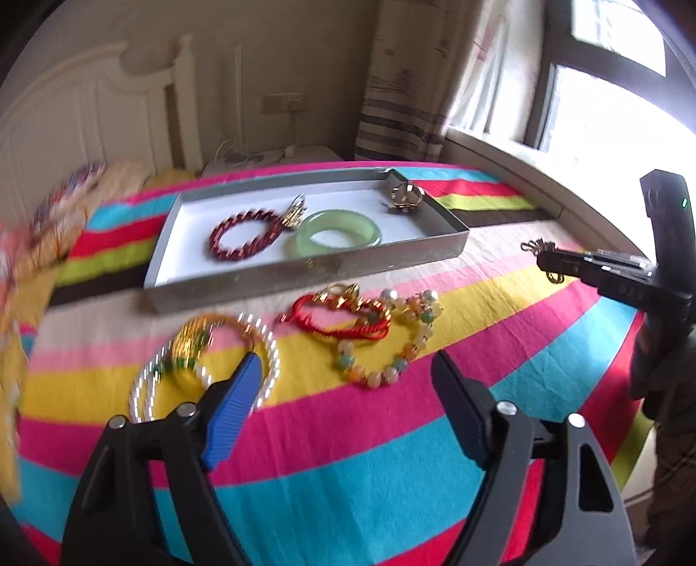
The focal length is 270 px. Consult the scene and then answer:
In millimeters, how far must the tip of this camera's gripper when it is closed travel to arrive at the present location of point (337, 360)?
40

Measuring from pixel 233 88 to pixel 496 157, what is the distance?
926mm

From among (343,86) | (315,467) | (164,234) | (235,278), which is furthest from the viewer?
(343,86)

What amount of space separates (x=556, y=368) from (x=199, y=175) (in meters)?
1.091

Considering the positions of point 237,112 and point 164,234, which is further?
point 237,112

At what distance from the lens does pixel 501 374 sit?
163 millimetres

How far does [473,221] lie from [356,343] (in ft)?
0.837

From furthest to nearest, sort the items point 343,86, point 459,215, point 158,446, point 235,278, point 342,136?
point 342,136 > point 343,86 > point 459,215 > point 235,278 > point 158,446

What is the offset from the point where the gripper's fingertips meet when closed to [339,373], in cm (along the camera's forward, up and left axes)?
(3.1, -1.9, 0.5)

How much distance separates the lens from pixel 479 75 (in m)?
0.486

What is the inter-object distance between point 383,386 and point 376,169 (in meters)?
0.291

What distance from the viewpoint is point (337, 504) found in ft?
0.339

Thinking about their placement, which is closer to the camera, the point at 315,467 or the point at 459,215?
the point at 315,467

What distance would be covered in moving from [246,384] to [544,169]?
66.0 cm

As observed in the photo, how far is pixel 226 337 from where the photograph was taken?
0.172 metres

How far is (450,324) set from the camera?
0.644 ft

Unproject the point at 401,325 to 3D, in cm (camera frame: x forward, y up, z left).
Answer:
(19.3, -2.8, -4.0)

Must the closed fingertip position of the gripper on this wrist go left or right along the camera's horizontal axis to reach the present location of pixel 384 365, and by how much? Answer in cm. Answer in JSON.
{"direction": "right", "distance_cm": 2.5}

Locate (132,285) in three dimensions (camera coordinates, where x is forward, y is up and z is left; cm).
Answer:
(19.9, 0.1, 20.8)

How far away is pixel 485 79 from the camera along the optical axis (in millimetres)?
534

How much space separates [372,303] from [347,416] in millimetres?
83

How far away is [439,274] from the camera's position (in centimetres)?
23.8

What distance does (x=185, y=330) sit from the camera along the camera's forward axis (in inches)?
6.22

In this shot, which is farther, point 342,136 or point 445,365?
point 342,136

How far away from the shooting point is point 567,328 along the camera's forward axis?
0.197 m

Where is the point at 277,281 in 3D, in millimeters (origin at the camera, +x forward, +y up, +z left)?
(198, 4, 52)

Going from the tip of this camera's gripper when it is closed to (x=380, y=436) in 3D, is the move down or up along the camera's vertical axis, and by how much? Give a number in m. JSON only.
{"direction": "down", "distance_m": 0.050}
